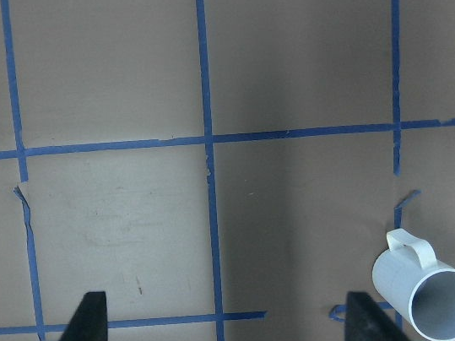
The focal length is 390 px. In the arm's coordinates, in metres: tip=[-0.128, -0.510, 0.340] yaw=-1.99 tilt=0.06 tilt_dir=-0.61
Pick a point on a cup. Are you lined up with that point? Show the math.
Cup: at (414, 282)
Spot straight below the gripper: (202, 190)
Offset right in the picture ≈ 0.229 m
Offset up in the picture ≈ -0.095 m
Picture right, in the arm's axes = (cos(yaw), sin(yaw)) = (cos(-1.99), sin(-1.99)) = (-0.407, -0.913)
Picture up, in the arm's axes = (-sin(yaw), cos(yaw)) = (0.913, -0.407)
Move = offset right × picture right + offset up × picture up = 0.229 × (-0.407, -0.913) + (-0.095) × (0.913, -0.407) = (-0.180, -0.170) m
New position = tip + move = (-0.128, -0.510) + (-0.180, -0.170) = (-0.308, -0.680) m
Length of the move = √((-0.180)² + (-0.170)²) = 0.248 m
Lined up (within 0.02 m)? 0.248 ≥ 0.02, so no
